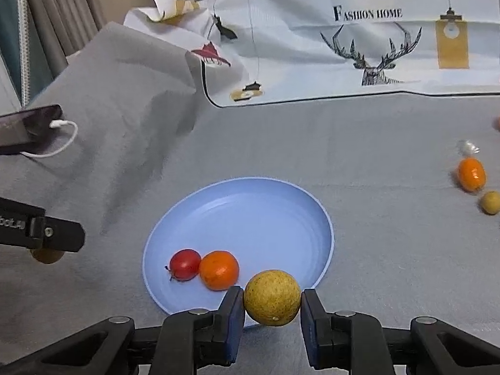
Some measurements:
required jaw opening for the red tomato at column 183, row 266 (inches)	1.3
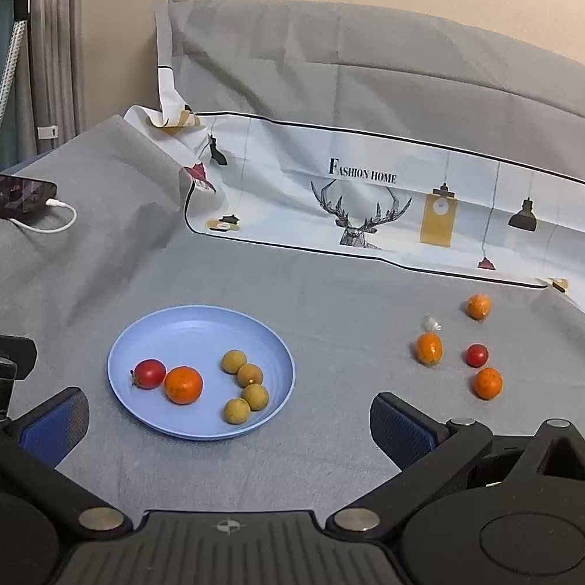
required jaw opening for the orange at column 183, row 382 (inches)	1.6
